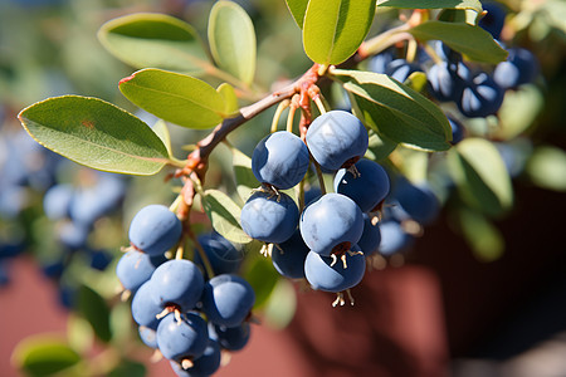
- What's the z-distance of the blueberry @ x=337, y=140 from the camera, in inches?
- 6 inches.
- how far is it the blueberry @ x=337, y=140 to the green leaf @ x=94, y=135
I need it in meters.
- 0.05 meters.
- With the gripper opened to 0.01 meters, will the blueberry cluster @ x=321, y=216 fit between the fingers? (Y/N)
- N.
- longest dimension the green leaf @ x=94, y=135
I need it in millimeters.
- 33 millimeters.
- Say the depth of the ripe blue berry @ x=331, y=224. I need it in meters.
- 0.15 meters.
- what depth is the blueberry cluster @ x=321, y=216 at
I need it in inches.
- 6 inches.
